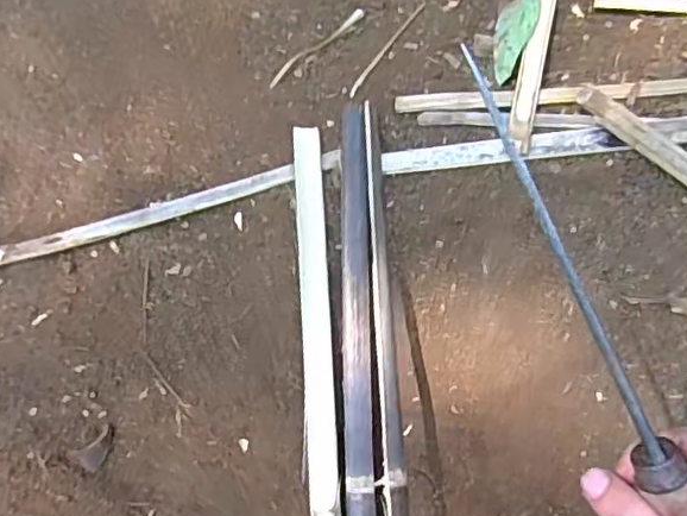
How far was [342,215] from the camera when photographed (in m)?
0.775

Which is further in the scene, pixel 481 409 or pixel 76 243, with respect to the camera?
pixel 76 243

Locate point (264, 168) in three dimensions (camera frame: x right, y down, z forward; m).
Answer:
(-0.094, -0.108, 0.823)

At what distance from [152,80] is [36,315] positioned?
0.328 m

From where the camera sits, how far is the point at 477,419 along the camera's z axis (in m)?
0.705

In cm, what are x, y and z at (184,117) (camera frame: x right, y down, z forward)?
(-19.9, -17.8, 87.2)

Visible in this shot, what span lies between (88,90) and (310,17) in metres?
0.304

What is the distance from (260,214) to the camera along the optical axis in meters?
0.810

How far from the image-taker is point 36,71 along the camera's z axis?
0.920 m

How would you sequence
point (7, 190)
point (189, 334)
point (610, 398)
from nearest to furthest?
point (610, 398) → point (189, 334) → point (7, 190)

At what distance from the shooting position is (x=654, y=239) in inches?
28.17

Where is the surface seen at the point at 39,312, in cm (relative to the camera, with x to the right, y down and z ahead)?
(-34.8, 6.2, 80.6)

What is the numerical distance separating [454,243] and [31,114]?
0.566m

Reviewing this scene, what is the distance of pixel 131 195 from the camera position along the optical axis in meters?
0.859

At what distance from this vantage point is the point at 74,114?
89.2 cm

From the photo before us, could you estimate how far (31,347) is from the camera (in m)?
0.787

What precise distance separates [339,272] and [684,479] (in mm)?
473

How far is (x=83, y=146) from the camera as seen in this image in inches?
34.74

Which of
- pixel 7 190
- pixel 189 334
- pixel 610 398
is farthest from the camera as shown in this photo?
pixel 7 190

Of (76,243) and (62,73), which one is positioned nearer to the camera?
(76,243)

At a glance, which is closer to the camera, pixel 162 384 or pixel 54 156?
pixel 162 384

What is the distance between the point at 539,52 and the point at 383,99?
0.629 feet

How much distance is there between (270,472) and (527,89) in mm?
509
